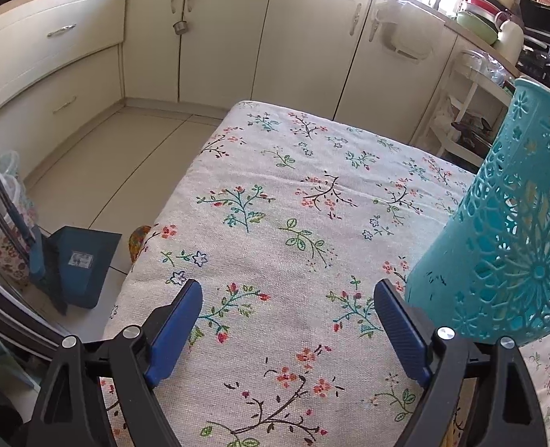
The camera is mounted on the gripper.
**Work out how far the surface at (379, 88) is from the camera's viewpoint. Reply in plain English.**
Estimated at 80.4 cm.

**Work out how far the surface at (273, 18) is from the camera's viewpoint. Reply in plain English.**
Estimated at 67.7 cm.

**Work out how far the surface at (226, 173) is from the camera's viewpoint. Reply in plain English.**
Estimated at 19.9 cm.

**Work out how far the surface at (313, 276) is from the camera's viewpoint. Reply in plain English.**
Estimated at 15.3 cm.

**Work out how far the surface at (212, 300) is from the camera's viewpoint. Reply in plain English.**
Estimated at 13.0 cm.

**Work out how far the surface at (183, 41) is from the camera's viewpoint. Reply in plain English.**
Estimated at 77.9 cm.

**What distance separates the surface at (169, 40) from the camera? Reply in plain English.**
I'd say 77.3 cm.

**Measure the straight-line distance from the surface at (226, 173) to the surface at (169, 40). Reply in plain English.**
I get 104.0 cm.

